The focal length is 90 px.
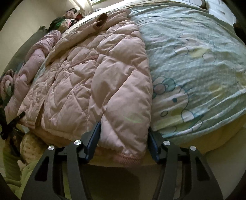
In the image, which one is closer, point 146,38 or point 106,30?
point 146,38

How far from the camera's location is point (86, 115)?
0.399ft

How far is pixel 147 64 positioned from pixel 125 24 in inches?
8.00

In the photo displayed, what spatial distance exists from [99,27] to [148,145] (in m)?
0.369

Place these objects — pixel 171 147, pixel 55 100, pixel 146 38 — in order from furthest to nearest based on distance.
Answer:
1. pixel 146 38
2. pixel 55 100
3. pixel 171 147

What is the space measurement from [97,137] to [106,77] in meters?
0.079

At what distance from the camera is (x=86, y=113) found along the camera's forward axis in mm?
124

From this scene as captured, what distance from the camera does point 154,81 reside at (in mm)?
130

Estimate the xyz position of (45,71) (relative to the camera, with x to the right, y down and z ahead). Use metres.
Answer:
(-0.396, -0.154, 0.353)

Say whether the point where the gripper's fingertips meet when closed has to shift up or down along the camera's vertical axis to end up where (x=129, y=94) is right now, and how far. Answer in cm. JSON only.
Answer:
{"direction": "up", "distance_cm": 4.4}

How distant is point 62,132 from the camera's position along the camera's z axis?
135 mm

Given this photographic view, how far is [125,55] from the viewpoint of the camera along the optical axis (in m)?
0.136

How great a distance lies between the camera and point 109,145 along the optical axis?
0.296 feet

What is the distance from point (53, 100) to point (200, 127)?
257 millimetres

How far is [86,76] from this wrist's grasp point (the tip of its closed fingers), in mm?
106

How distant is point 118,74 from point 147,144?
9.1 cm

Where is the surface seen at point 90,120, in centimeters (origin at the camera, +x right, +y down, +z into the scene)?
(-4.2, 2.5, 11.8)

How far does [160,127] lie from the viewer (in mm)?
103

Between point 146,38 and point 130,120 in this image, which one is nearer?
point 130,120

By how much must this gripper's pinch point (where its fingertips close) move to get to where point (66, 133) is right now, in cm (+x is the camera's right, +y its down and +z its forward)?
(-9.4, 1.7, 0.2)

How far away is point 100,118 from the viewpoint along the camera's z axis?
0.375 feet

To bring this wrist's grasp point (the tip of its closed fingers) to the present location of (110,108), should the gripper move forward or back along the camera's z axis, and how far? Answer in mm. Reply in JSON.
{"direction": "back", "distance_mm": 28}

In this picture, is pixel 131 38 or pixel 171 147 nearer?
pixel 171 147

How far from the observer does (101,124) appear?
10.7 cm

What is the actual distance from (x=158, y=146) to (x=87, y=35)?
0.376m

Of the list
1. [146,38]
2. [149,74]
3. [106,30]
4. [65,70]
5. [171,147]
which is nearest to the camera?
[171,147]

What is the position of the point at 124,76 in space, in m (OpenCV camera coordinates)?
(0.003, -0.032, 0.117)
